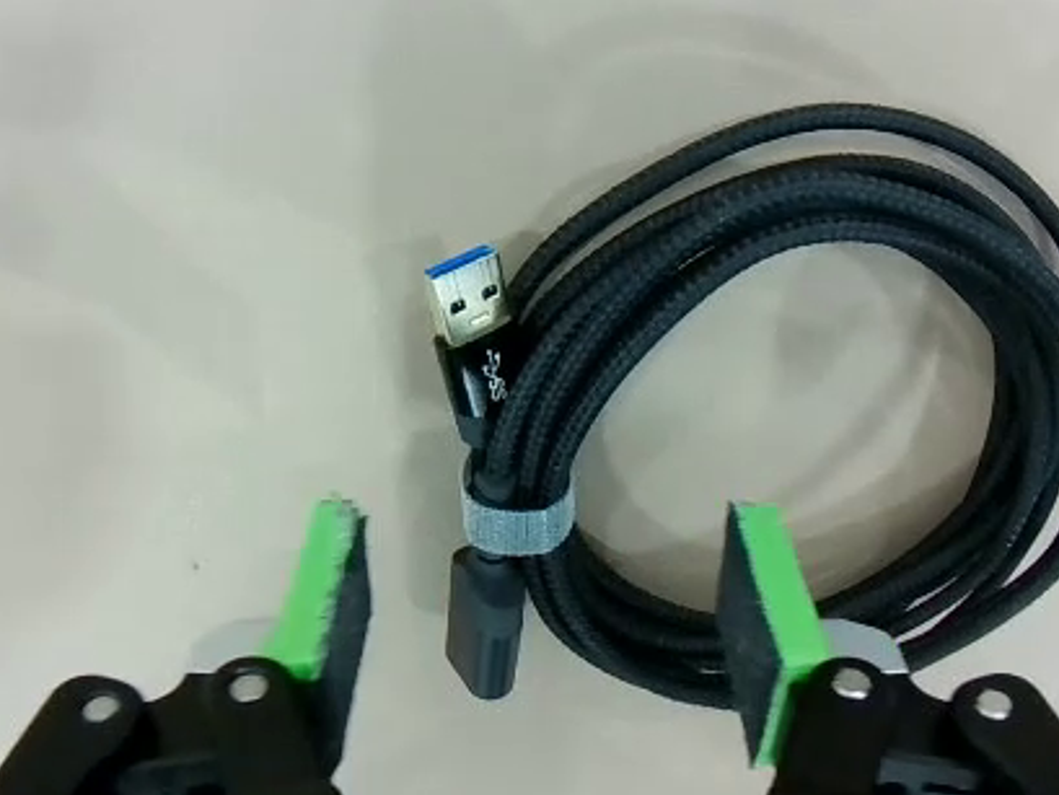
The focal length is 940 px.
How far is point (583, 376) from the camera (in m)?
0.150
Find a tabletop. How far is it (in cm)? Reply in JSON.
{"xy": [71, 68], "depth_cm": 14.7}
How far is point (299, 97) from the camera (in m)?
0.150
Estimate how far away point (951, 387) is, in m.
0.172
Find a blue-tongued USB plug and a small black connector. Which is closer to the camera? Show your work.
Blue-tongued USB plug: pixel (475, 293), depth ~ 14.7 cm
Small black connector: pixel (477, 620), depth ~ 16.9 cm
Comparison: 14.7 < 16.9
Answer: blue-tongued USB plug
